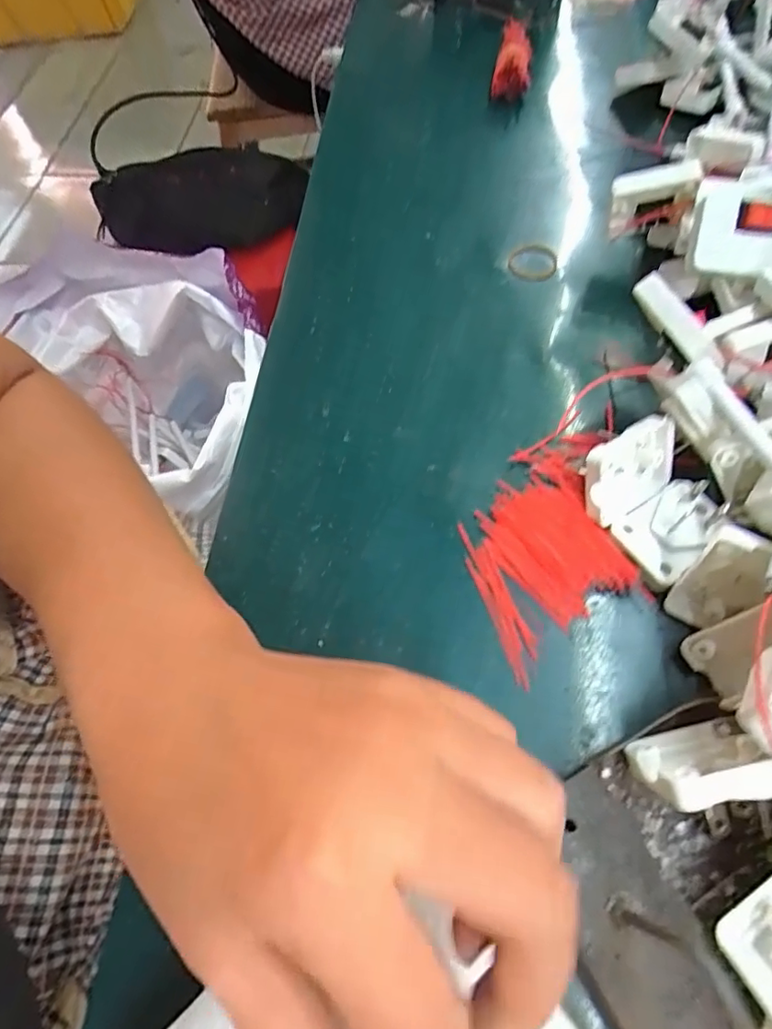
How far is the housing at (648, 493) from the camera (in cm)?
25.4
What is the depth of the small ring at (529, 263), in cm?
36.3
